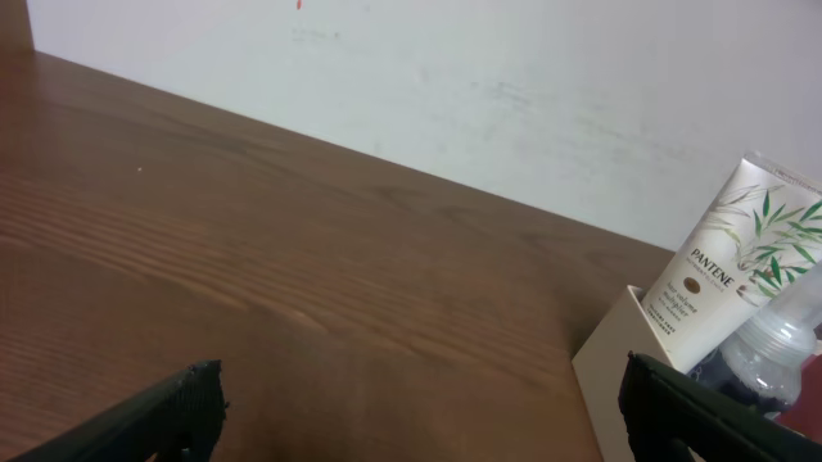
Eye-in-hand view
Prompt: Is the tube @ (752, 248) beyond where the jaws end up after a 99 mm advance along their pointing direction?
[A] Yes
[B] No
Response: A

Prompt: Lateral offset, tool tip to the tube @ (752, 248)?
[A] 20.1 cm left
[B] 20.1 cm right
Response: B

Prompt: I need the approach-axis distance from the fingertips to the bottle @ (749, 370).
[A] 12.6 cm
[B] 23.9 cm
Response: A

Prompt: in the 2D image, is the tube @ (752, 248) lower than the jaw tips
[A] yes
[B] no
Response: B

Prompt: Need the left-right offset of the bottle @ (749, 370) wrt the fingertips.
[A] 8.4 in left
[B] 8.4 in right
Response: B

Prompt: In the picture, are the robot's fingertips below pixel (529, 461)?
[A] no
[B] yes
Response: A

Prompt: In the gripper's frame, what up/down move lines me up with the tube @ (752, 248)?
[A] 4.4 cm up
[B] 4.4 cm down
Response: B

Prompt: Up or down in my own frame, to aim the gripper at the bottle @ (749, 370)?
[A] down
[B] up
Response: A

